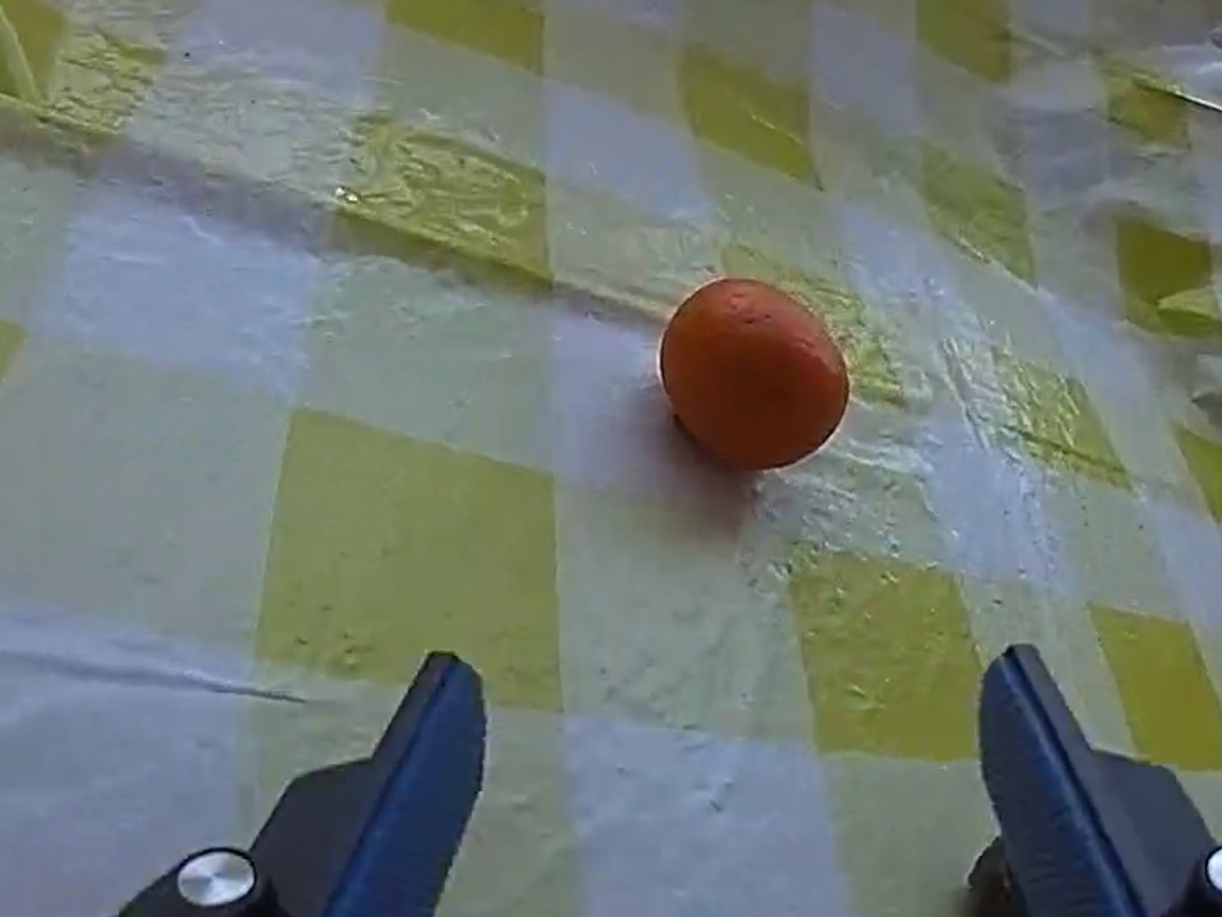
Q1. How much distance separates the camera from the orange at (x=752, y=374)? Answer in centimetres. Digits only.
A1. 23.0

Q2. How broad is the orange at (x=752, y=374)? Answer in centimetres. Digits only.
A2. 4.1

